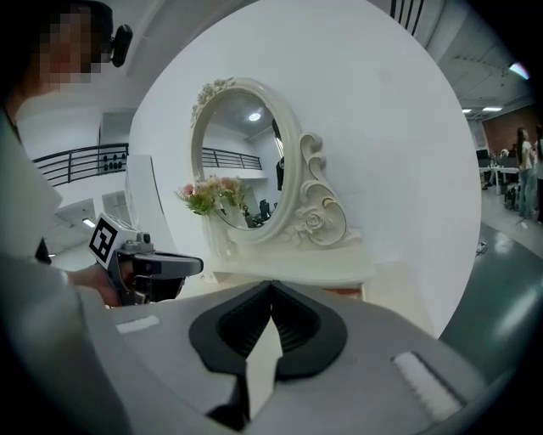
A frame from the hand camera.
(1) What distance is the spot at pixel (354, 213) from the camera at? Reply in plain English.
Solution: I'd say 317 mm.
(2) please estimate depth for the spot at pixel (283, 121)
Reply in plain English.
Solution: About 310 mm.
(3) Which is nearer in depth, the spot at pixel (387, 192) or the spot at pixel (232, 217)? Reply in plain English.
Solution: The spot at pixel (387, 192) is closer.
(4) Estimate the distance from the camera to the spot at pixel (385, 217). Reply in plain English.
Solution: Somewhere near 278 mm.
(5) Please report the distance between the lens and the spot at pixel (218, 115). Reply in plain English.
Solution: About 455 mm.
